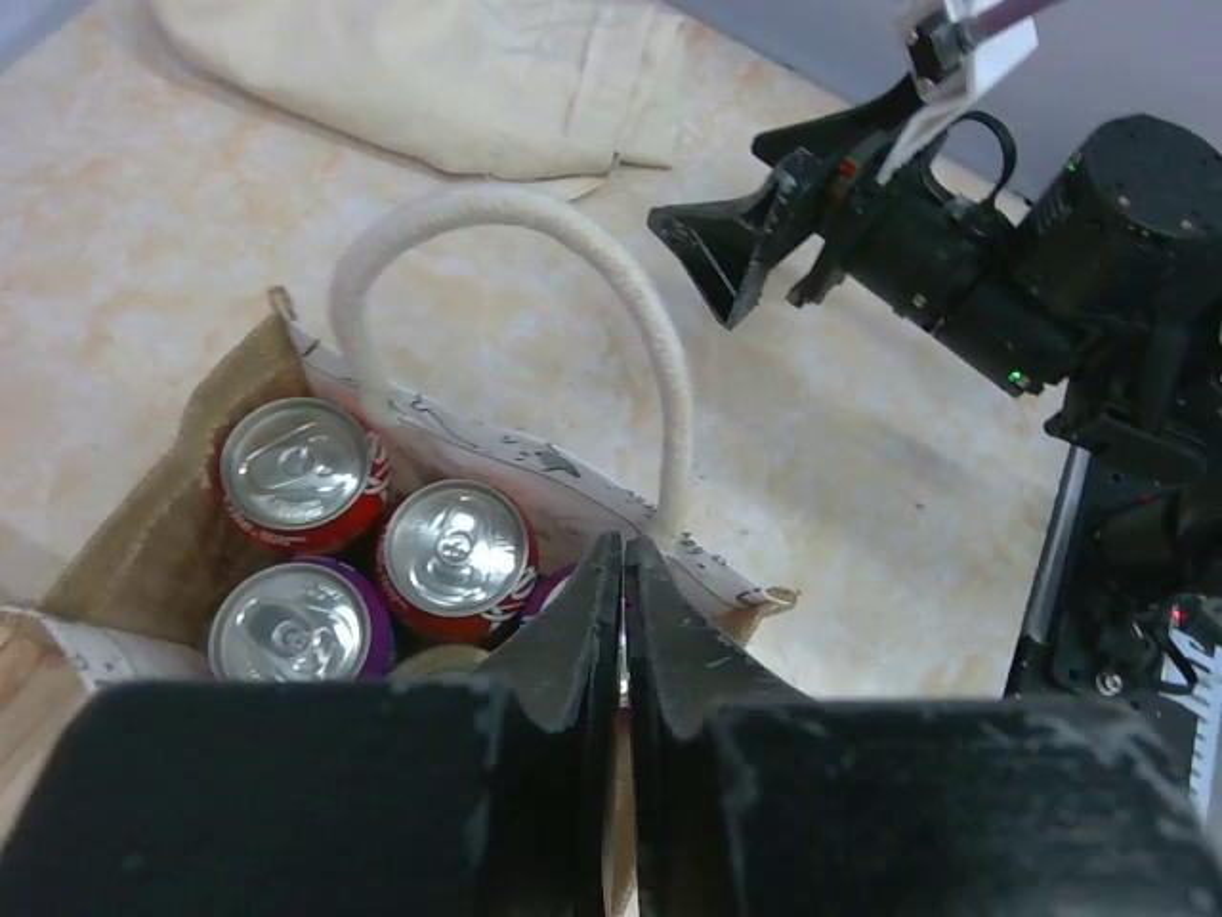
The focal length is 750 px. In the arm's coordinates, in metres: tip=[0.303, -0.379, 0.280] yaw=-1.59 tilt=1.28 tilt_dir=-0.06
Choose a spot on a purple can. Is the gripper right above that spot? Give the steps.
Purple can: at (308, 619)
Spot straight below the gripper: (552, 692)
Gap right in the picture: about -0.095 m
Gap up in the picture: about 0.010 m
Picture right, in the arm's axes = (cos(yaw), sin(yaw)) = (cos(-1.59), sin(-1.59)) = (-0.019, -1.000)
Picture up, in the arm's axes = (-sin(yaw), cos(yaw)) = (1.000, -0.019)
Move = gap right * picture right + gap up * picture up = -0.095 * (-0.019, -1.000) + 0.010 * (1.000, -0.019) = (0.012, 0.095) m
New position = tip + move = (0.303, -0.379) + (0.012, 0.095) = (0.315, -0.284) m
Length of the move = sqrt(0.012^2 + 0.095^2) = 0.096 m
Lined up (within 0.02 m)? 0.096 >= 0.02, so no
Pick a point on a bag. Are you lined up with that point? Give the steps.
Bag: at (155, 572)
Spot straight below the gripper: (552, 692)
Gap right in the picture: about -0.146 m
Gap up in the picture: about 0.023 m
Picture right, in the arm's axes = (cos(yaw), sin(yaw)) = (cos(-1.59), sin(-1.59)) = (-0.019, -1.000)
Picture up, in the arm's axes = (-sin(yaw), cos(yaw)) = (1.000, -0.019)
Move = gap right * picture right + gap up * picture up = -0.146 * (-0.019, -1.000) + 0.023 * (1.000, -0.019) = (0.026, 0.146) m
New position = tip + move = (0.303, -0.379) + (0.026, 0.146) = (0.329, -0.233) m
Length of the move = sqrt(0.026^2 + 0.146^2) = 0.148 m
Lined up (within 0.02 m)? 0.148 >= 0.02, so no
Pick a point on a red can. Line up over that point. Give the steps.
Red can: at (302, 469)
Spot straight below the gripper: (552, 692)
Gap right in the picture: about -0.105 m
Gap up in the picture: about 0.067 m
Picture right, in the arm's axes = (cos(yaw), sin(yaw)) = (cos(-1.59), sin(-1.59)) = (-0.019, -1.000)
Picture up, in the arm's axes = (-sin(yaw), cos(yaw)) = (1.000, -0.019)
Move = gap right * picture right + gap up * picture up = -0.105 * (-0.019, -1.000) + 0.067 * (1.000, -0.019) = (0.069, 0.104) m
New position = tip + move = (0.303, -0.379) + (0.069, 0.104) = (0.372, -0.275) m
Length of the move = sqrt(0.069^2 + 0.104^2) = 0.125 m
Lined up to begin with (within 0.02 m)? 0.125 >= 0.02, so no
